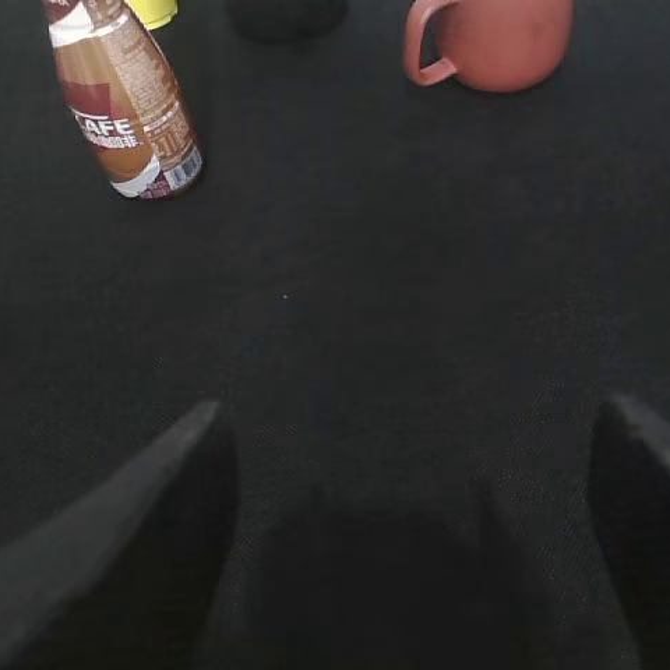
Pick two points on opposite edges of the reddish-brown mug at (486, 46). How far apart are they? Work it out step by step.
Actual span: about 9.3 cm
Edges: (405, 46), (567, 46)
Span in pixels = 567 - 405 = 162 px
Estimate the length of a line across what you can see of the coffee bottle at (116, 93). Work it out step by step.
Actual span: about 4.9 cm
Edges: (73, 115), (169, 67)
Span in pixels = sqrt((169 - 73)^2 + (115 - 67)^2) = 107 px
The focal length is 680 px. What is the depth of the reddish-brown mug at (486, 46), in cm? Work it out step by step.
Distance from the camera = focal length * actual span / span in pixels = 680 * 9.3 / 162 = 39.0 cm
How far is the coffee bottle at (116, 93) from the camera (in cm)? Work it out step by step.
Distance from the camera = focal length * actual span / span in pixels = 680 * 4.9 / 107 = 31.1 cm
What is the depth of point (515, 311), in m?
0.31
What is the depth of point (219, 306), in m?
0.32
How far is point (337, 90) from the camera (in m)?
0.41
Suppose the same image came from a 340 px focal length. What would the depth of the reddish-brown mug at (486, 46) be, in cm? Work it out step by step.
Distance from the camera = focal length * actual span / span in pixels = 340 * 9.3 / 162 = 19.5 cm
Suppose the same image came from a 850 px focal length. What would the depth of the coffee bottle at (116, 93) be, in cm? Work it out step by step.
Distance from the camera = focal length * actual span / span in pixels = 850 * 4.9 / 107 = 38.9 cm
